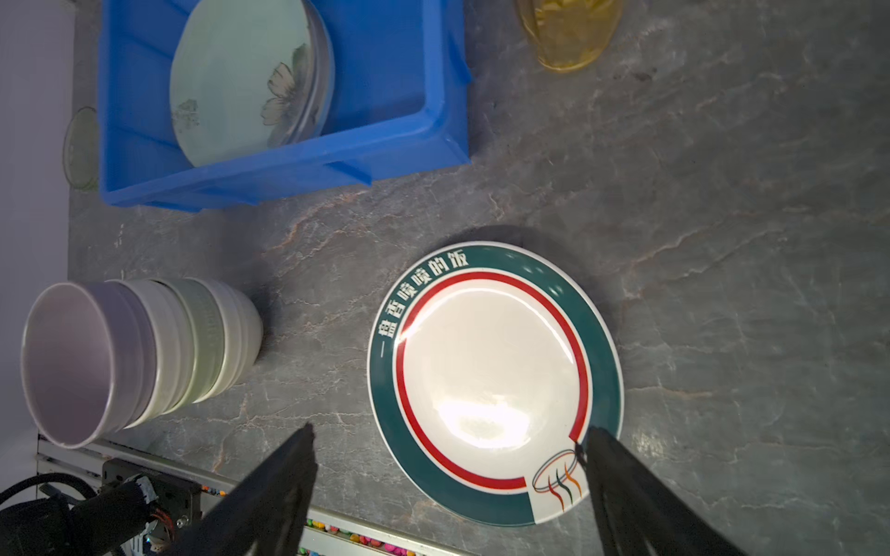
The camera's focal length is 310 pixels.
- Pushing it away from the image centre, which direction does the pale green floral plate at pixel 241,81 go: left or right?
- Left.
- Suppose a robot drags the stacked bowls at pixel 121,356 a little to the right. Relative to the image, is that toward the centre or away from the centre?
- Toward the centre.
